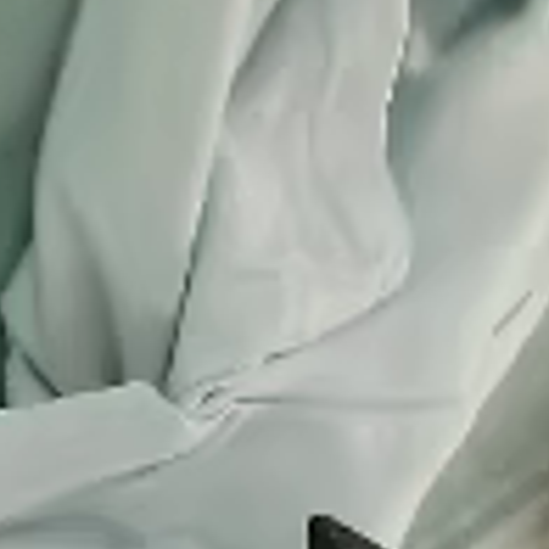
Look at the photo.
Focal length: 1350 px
Between the surface at [204, 282] and the surface at [546, 58], the one that comes first in depth is the surface at [204, 282].
The z-distance from the camera to the surface at [154, 70] is 28.7cm.
The surface at [47, 159] lies at roughly 27.8cm from the camera.
Along the camera's viewing axis, the surface at [406, 109] is 40.0cm out.
Between the surface at [406, 109] and the surface at [546, 58], the distance is 7.7cm.
